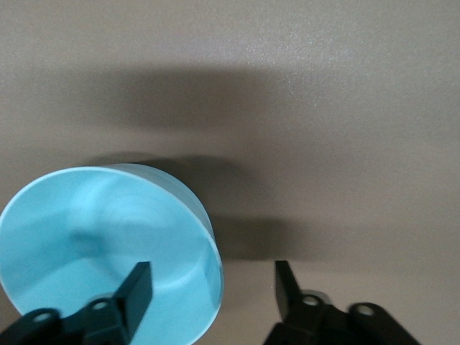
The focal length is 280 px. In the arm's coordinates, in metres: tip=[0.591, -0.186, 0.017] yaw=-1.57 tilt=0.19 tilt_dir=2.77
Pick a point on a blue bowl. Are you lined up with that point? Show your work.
Blue bowl: at (108, 237)
Spot straight below the gripper: (213, 274)
Error right in the picture ≈ -0.074 m
Error up in the picture ≈ 0.009 m
Picture right, in the arm's axes = (cos(yaw), sin(yaw)) = (cos(-1.57), sin(-1.57)) = (0.001, -1.000)
Picture up, in the arm's axes = (-sin(yaw), cos(yaw)) = (1.000, 0.001)
Move = error right * picture right + error up * picture up = -0.074 * (0.001, -1.000) + 0.009 * (1.000, 0.001) = (0.009, 0.074) m
Target = tip + move = (0.591, -0.186) + (0.009, 0.074) = (0.600, -0.112) m
Distance to move = sqrt(0.009^2 + 0.074^2) = 0.075 m
Lined up (within 0.02 m)? 0.075 >= 0.02, so no
